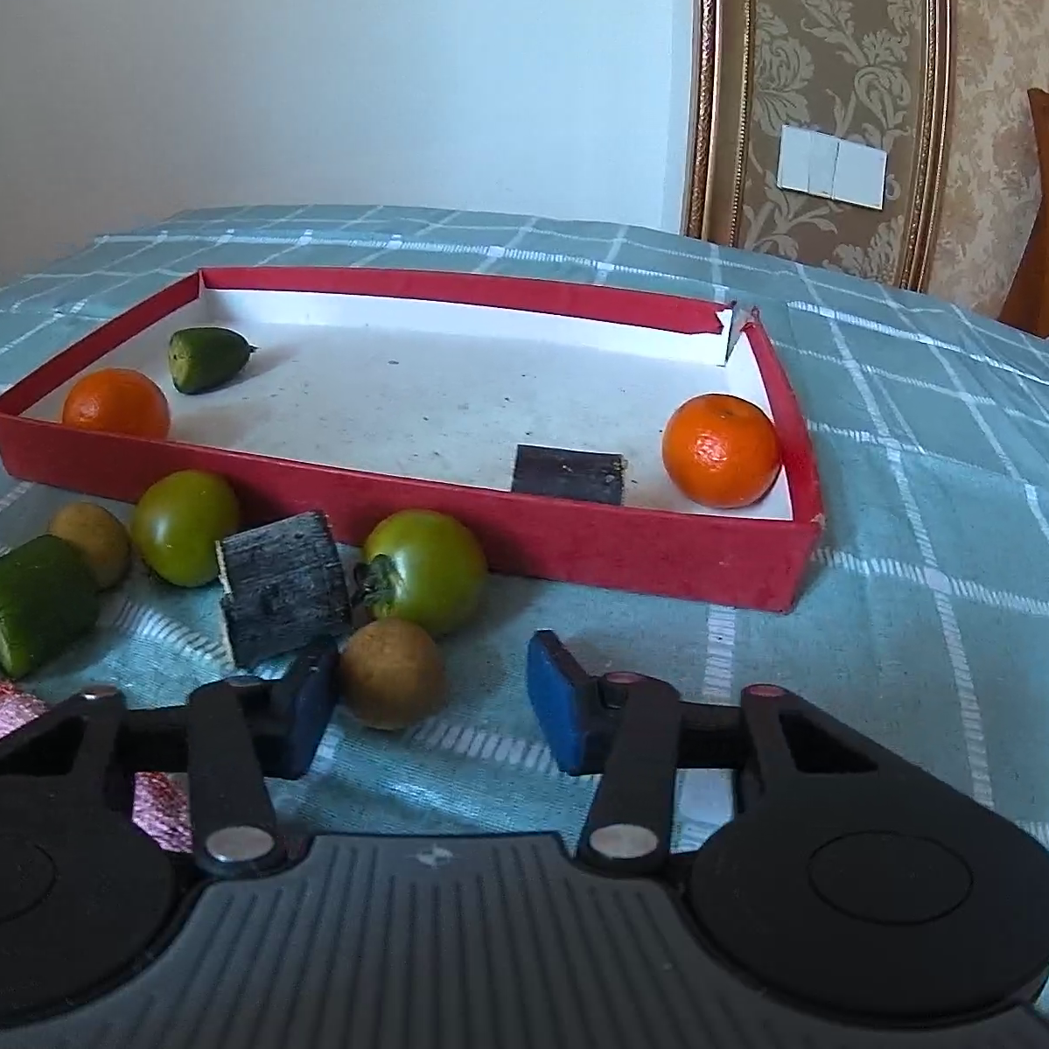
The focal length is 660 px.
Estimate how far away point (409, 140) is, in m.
0.823
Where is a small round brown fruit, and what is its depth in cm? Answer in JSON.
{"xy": [393, 663], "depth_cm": 14.1}
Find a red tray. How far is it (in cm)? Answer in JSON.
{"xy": [747, 557], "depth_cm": 17.2}
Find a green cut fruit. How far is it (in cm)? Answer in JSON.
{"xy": [38, 600], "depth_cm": 15.7}
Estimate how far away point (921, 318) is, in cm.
43.9
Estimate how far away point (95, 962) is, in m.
0.037
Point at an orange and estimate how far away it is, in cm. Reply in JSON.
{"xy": [718, 438], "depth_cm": 21.0}
